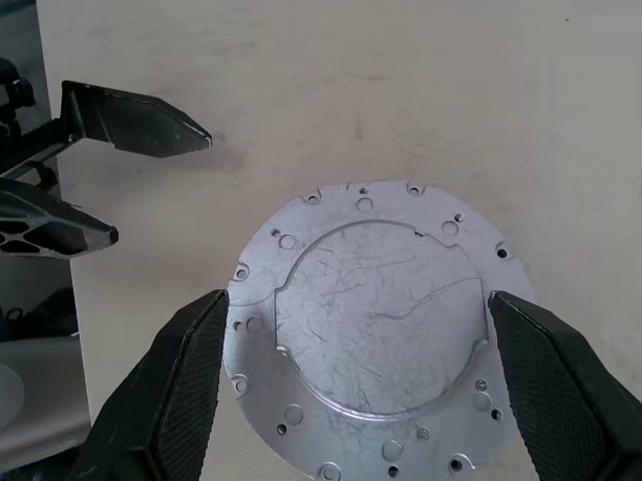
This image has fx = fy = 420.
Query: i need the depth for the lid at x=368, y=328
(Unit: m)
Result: 0.105 m
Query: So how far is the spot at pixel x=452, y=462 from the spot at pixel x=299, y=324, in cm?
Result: 4.9 cm
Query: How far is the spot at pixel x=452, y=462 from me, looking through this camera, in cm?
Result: 9.7 cm
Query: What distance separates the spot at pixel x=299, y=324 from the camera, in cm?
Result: 10.8 cm
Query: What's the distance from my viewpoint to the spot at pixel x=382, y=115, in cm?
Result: 21.5 cm
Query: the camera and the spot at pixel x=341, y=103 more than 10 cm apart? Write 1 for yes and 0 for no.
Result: 1
